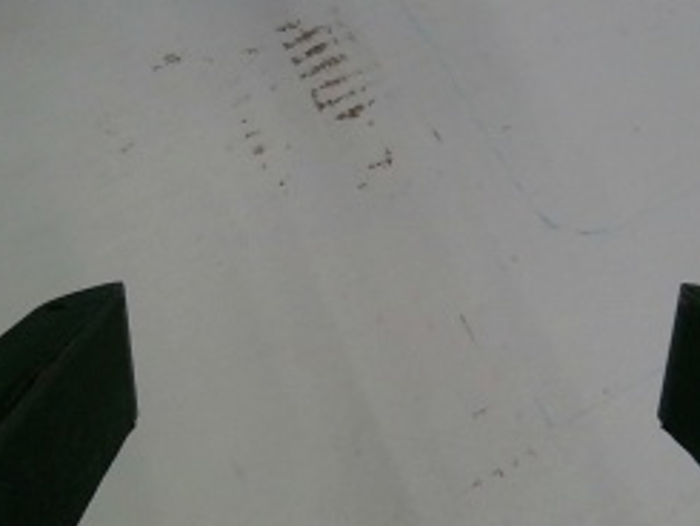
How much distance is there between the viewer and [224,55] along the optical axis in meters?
0.344

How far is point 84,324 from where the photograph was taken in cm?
8.0

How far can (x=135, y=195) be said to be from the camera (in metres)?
0.311

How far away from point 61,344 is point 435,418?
0.230 m

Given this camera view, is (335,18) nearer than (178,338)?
No

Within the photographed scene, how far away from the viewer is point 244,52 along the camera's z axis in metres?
0.346

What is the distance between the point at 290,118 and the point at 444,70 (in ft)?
0.304

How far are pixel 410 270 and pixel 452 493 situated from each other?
0.106 m

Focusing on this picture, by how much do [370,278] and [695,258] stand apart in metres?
0.171

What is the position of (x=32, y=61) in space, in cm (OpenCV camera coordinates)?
(-17.2, -10.9, 33.4)

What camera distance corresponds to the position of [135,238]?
11.95 inches

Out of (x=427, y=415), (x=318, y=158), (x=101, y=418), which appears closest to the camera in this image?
(x=101, y=418)

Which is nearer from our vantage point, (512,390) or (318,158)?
(512,390)

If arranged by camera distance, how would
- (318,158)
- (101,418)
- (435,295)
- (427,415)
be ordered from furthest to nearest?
(318,158)
(435,295)
(427,415)
(101,418)

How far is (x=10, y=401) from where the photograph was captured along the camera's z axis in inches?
2.56

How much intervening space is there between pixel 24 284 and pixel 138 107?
109 mm

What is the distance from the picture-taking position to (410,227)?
0.317m

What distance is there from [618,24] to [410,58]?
13.1 centimetres

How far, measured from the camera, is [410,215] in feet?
1.047

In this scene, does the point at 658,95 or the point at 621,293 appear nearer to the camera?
the point at 621,293

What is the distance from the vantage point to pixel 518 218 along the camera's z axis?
0.324 metres

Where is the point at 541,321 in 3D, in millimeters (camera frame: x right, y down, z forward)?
(94, 29, 305)

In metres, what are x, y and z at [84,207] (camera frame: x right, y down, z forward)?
(-0.132, -0.028, 0.307)
